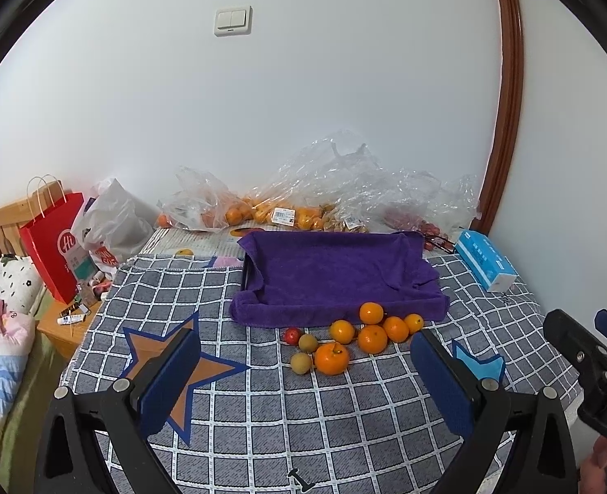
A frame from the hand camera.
Checking: how far is the large stemmed orange at (332, 358) from the loose fruits at (341, 331) (cm)? 5.1 cm
How much extra depth does the loose fruits at (341, 331) have over the large stemmed orange at (332, 358) (cm)? 4.5 cm
Tell me the distance from the viewpoint to the grey-and-white checked cloth at (310, 425). Measure in cm. 22.5 cm
Ranking the spot at (293, 122) and the soft purple towel at (335, 274) by distance from the camera, which comes out farther? the spot at (293, 122)
